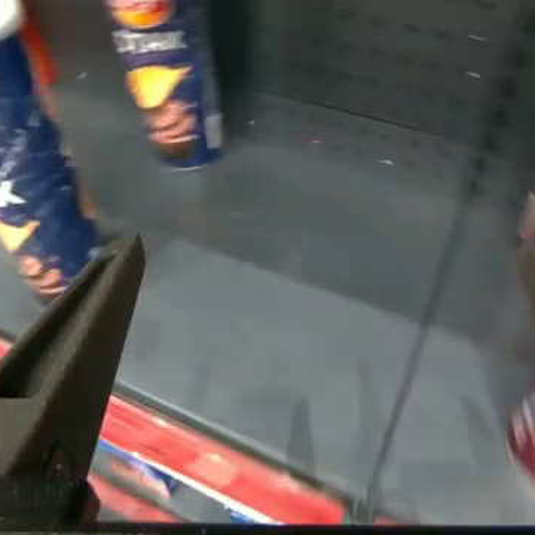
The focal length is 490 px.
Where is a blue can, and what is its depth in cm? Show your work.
Position in the image: (161, 34)
Edge pixels: (129, 87), (214, 74)
Apparent span = √((214 - 129)² + (87 - 74)²) = 86 px
Physical span ≈ 7.3 cm
Distance = focal length × physical span / apparent span = 490 × 7.3 / 86 = 41.6 cm
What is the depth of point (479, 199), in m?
0.433
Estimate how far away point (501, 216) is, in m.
0.423
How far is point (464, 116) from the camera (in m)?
0.392
